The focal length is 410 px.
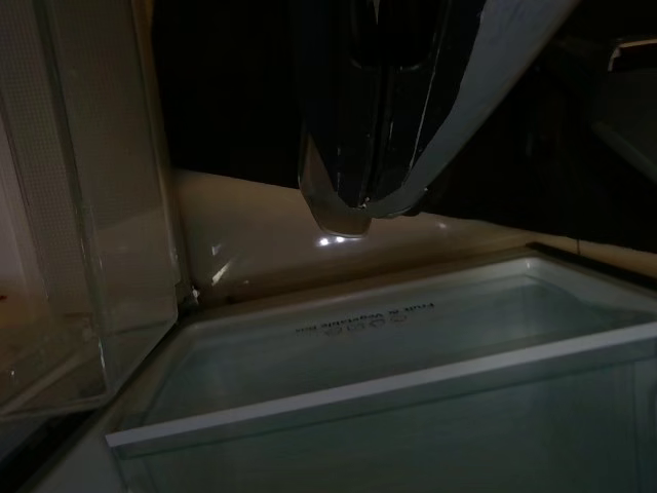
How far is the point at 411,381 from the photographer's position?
0.333 m

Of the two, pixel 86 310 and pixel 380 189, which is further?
pixel 86 310

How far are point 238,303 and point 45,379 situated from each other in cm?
37.0

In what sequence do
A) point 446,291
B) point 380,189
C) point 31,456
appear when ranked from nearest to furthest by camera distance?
point 380,189
point 31,456
point 446,291

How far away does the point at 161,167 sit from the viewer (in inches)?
19.04

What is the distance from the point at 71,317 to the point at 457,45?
307 mm

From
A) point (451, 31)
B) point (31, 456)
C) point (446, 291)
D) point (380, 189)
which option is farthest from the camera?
point (446, 291)

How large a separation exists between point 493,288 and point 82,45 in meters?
0.482

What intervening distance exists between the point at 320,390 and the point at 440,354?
0.110 m

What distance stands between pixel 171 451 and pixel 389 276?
0.351m

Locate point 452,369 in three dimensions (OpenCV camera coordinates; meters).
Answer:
(0.102, 0.093, 0.331)

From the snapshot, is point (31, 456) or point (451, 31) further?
point (31, 456)

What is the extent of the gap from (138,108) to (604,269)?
1.749 ft

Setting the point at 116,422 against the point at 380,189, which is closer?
the point at 380,189

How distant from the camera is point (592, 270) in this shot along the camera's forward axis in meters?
0.444

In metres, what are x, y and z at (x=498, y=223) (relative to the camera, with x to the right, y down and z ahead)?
(0.245, -0.045, 0.580)

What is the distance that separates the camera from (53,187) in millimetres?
280

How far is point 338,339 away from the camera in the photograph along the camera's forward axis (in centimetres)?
43.9

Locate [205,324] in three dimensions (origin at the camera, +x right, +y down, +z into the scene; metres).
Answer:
(-0.160, 0.091, 0.534)

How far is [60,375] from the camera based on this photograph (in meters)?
0.252

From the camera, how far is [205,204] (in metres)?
0.573

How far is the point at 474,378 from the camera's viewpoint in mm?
335

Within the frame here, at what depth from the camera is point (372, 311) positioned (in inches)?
19.57
